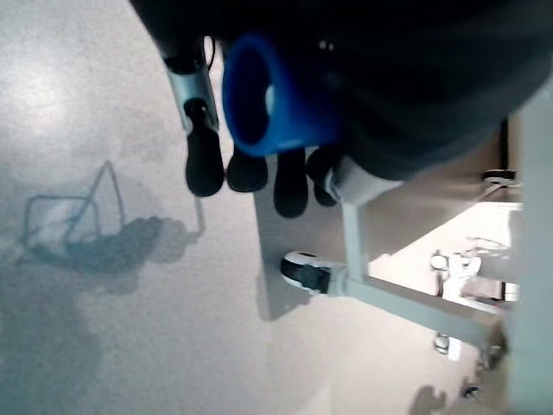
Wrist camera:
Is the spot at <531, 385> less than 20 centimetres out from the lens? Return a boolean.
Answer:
false
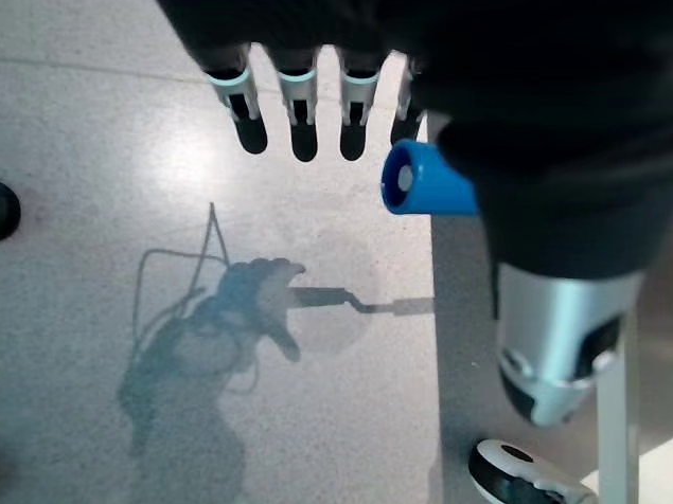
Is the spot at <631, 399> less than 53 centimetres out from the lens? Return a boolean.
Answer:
true
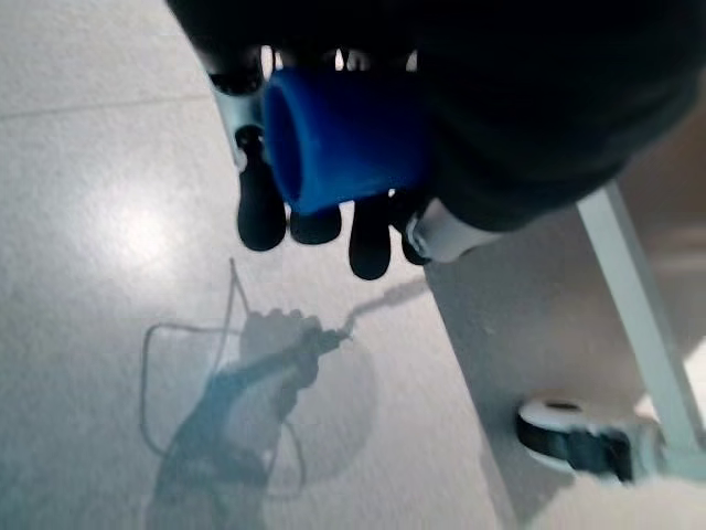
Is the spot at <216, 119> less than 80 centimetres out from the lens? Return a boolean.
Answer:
true
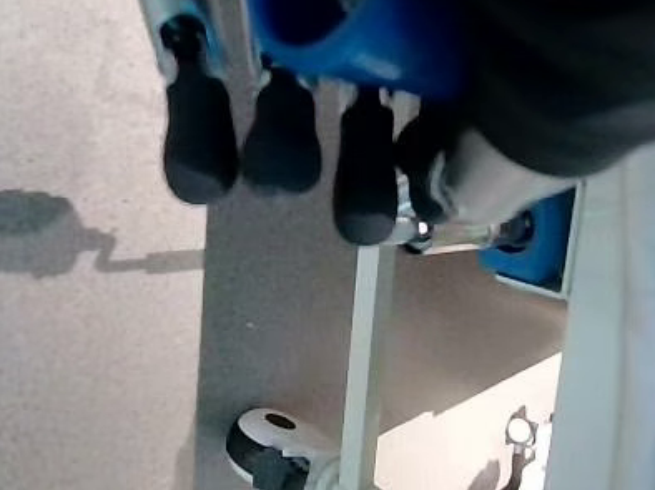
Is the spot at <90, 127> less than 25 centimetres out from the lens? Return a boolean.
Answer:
false
